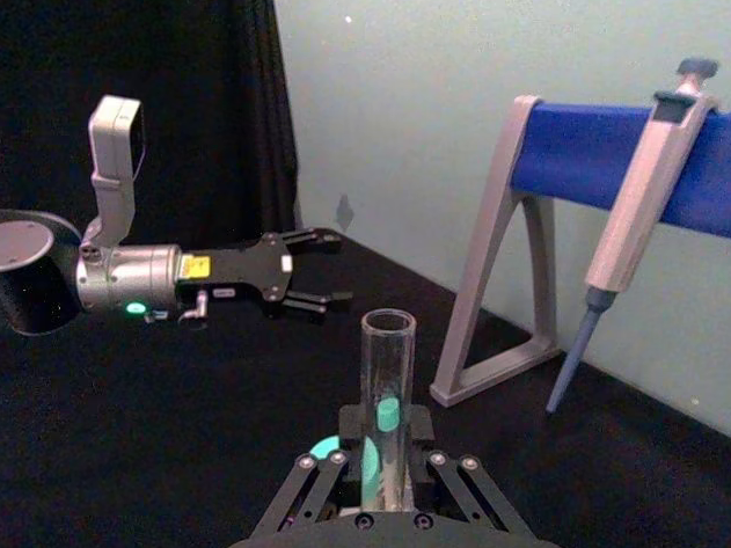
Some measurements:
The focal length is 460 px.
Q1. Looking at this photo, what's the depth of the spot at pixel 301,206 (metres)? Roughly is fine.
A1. 1.03 metres.

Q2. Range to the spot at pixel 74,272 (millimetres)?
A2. 365 millimetres.

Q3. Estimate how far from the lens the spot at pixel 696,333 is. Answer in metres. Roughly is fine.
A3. 0.39 metres.

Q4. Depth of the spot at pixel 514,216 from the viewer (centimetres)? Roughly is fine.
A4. 53 centimetres.

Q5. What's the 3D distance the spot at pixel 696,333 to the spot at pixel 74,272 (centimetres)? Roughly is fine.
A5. 52 centimetres.

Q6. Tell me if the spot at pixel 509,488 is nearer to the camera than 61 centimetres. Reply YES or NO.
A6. YES.

